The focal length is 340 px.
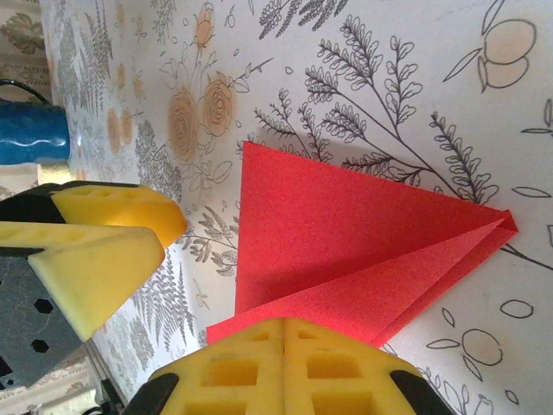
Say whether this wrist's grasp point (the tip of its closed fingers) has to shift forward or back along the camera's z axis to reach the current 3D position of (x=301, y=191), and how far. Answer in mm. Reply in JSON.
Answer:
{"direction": "forward", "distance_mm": 24}

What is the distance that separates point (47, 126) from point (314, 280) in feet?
1.62

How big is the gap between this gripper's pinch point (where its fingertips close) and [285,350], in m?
0.02

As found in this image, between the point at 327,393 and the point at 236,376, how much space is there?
0.02m

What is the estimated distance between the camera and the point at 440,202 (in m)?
0.08

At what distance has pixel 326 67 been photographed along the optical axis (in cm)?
10.8

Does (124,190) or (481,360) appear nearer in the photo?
(481,360)

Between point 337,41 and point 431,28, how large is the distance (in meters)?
0.03

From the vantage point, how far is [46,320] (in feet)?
0.37

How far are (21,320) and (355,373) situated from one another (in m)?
0.11

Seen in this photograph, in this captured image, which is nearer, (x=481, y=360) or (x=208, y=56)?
(x=481, y=360)

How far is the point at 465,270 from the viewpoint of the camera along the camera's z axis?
8.1 centimetres

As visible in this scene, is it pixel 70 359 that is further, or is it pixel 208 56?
pixel 70 359

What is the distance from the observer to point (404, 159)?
3.58 inches

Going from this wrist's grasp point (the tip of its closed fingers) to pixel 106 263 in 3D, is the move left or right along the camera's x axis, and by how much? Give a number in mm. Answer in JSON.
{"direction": "left", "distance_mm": 61}

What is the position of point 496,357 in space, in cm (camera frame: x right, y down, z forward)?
(5.2, 3.6, 7.9)

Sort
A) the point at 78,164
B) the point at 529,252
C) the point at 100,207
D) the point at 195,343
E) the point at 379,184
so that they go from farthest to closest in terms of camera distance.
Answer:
the point at 78,164 → the point at 195,343 → the point at 100,207 → the point at 379,184 → the point at 529,252

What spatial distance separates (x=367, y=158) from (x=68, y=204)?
0.453 ft

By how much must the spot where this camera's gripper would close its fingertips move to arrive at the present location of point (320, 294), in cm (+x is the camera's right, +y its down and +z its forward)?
(1.3, -0.7, 1.8)

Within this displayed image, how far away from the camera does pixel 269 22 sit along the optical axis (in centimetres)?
12.5

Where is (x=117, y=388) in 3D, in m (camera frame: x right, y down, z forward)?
(-0.220, 0.247, 0.455)

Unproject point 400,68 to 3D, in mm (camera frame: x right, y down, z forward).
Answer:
(32, -36, 88)

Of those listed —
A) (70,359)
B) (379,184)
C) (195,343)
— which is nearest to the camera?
(379,184)

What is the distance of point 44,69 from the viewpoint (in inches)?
24.14

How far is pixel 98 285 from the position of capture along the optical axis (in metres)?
0.12

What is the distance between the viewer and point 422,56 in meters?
0.08
